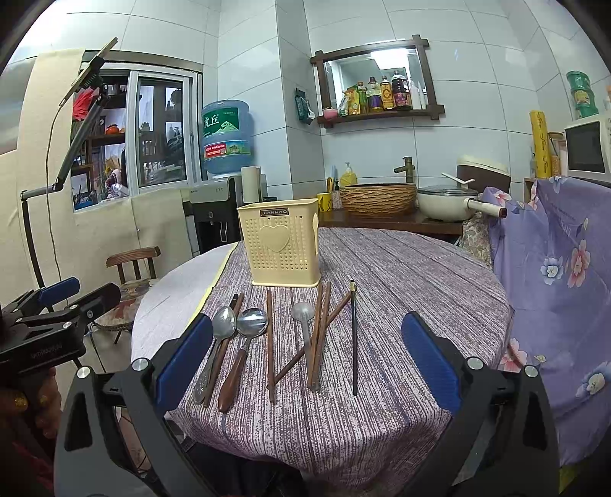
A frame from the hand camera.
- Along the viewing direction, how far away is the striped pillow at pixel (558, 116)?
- I don't see any striped pillow in this image.
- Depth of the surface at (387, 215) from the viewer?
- It's about 97.1 cm away.
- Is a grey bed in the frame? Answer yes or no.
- no
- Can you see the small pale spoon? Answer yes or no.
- yes
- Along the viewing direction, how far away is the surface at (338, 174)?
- Maybe 140.8 cm.
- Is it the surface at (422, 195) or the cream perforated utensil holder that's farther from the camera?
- The surface at (422, 195) is further.
